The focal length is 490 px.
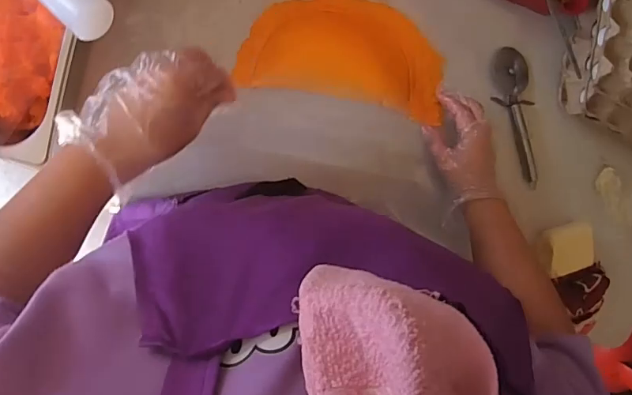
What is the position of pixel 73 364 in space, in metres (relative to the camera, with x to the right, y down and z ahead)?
(-0.093, 0.069, 0.168)

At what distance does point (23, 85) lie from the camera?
39.3cm

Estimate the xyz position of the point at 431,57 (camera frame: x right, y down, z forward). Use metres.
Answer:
(0.151, -0.170, 0.581)

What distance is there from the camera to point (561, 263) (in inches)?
23.53

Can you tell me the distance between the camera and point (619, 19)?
486mm

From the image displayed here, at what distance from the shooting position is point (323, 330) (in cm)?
17.4

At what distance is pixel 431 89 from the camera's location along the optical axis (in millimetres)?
586

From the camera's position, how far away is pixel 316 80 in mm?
565

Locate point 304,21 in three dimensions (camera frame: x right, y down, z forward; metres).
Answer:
(-0.008, -0.210, 0.558)

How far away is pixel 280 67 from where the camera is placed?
55.6cm

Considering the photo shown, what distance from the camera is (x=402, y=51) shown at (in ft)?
1.89

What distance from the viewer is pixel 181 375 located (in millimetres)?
177
